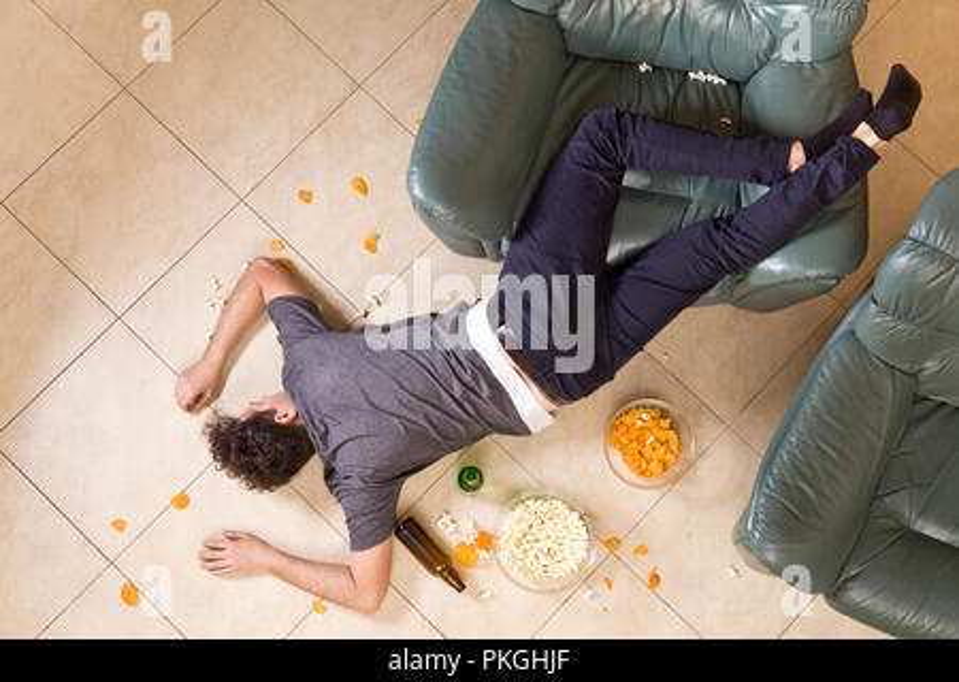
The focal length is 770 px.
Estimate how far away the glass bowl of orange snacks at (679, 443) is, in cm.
252.0
